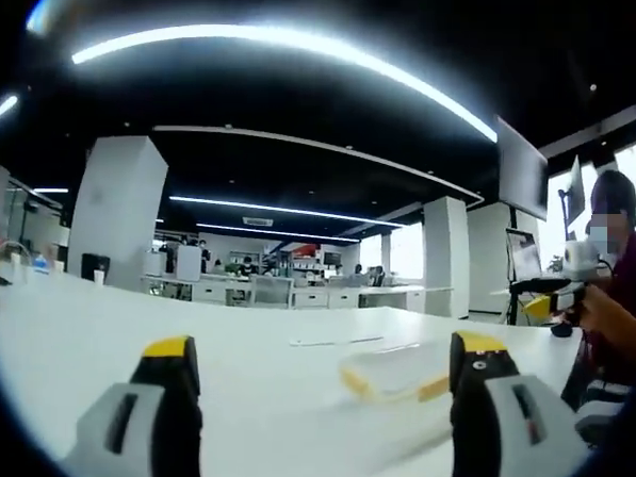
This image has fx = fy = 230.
### Taking depth into account, what's the distance between the white worktop at x=241, y=352 and the spot at pixel x=221, y=61?
Around 236 centimetres.

### Distance from camera to the spot at pixel x=378, y=113 minus distance to the white worktop at x=241, y=352: what is it?
Around 185 centimetres.

### Find the depth of the spot at pixel x=459, y=303.
Around 380 centimetres.

### Estimate how far from the lens the spot at pixel x=277, y=405 is.
Around 25 centimetres.

